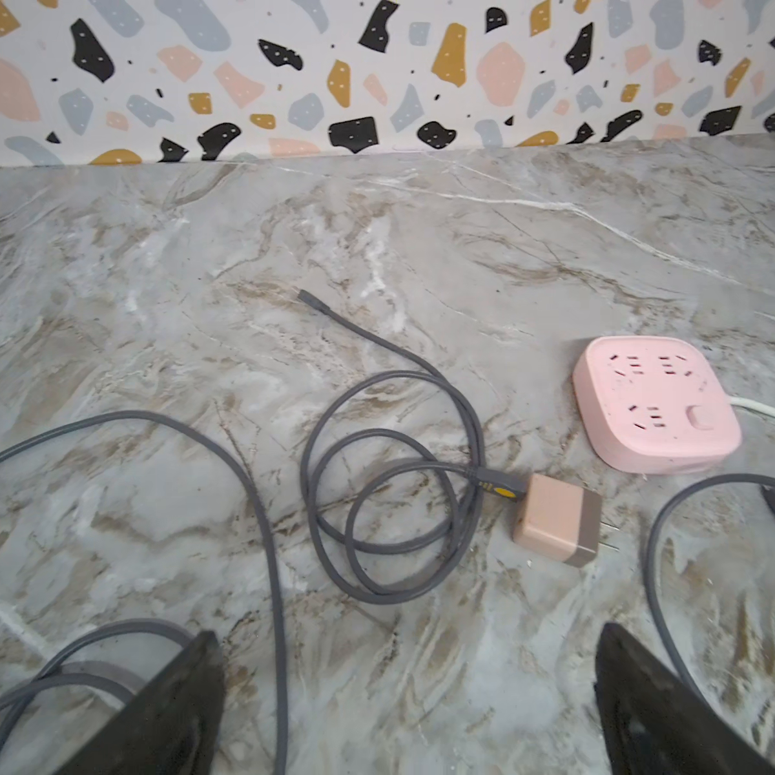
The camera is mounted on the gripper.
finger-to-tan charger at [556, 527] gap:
18.4 cm
